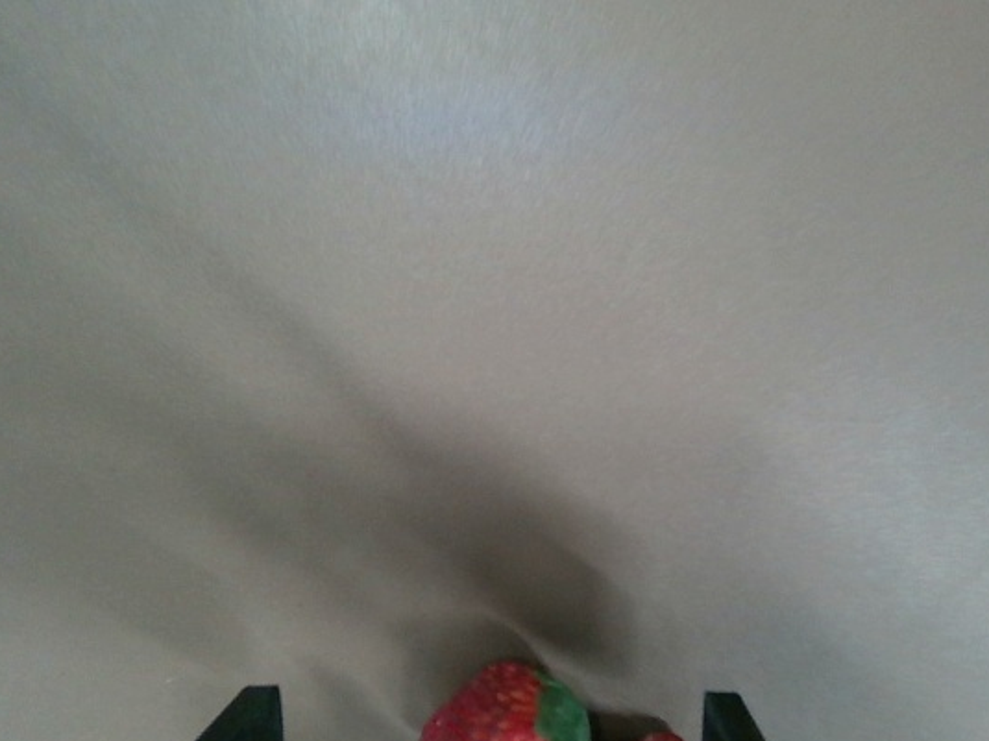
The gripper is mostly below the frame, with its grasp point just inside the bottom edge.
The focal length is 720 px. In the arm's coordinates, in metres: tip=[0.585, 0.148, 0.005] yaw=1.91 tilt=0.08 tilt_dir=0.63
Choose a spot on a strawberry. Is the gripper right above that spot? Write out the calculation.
Strawberry: pixel (507, 740)
Where the gripper would land: (499, 706)
Error right in the picture ~ 0.002 m
Error up in the picture ~ 0.002 m
Picture right, in the arm's axes = (cos(yaw), sin(yaw)) = (cos(1.91), sin(1.91)) = (-0.333, 0.943)
Picture up, in the arm's axes = (-sin(yaw), cos(yaw)) = (-0.943, -0.333)
Move = error right * picture right + error up * picture up = 0.002 * (-0.333, 0.943) + 0.002 * (-0.943, -0.333) = (-0.003, 0.001) m
New position = tip + move = (0.585, 0.148) + (-0.003, 0.001) = (0.582, 0.149) m
Length of the move = sqrt((-0.003)**2 + 0.001**2) = 0.003 m
Lined up (within 0.02 m)? 0.003 < 0.02, so yes
